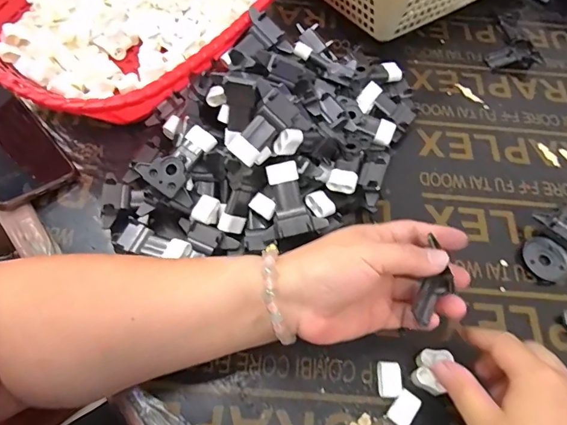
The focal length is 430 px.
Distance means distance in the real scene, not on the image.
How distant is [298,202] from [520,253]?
0.731 ft

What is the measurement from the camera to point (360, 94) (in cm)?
45.1

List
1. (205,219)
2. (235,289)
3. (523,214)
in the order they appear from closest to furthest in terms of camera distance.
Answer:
1. (235,289)
2. (205,219)
3. (523,214)

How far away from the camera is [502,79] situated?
528 mm

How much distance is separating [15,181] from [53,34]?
188 mm

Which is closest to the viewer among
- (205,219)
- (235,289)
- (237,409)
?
(235,289)

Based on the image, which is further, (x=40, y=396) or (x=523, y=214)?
(x=523, y=214)

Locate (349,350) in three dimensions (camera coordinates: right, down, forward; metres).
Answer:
(0.055, 0.115, 0.363)

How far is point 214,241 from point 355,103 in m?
0.200

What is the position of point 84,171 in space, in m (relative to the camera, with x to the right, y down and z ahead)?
(-0.203, -0.042, 0.436)

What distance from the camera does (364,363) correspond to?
359 millimetres

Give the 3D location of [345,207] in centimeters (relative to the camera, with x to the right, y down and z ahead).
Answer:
(5.9, -0.5, 40.8)

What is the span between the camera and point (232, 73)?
0.376 m

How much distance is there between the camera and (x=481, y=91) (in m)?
0.516

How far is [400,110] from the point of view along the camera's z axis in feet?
1.542

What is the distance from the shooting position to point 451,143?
47.5 centimetres

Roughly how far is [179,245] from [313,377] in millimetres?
157

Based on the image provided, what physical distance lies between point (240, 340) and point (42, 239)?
0.734ft

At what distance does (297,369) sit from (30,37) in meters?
0.444

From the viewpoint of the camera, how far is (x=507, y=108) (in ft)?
1.661

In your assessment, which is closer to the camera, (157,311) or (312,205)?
(157,311)

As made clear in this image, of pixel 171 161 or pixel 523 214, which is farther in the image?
pixel 523 214

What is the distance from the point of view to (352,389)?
1.147 ft
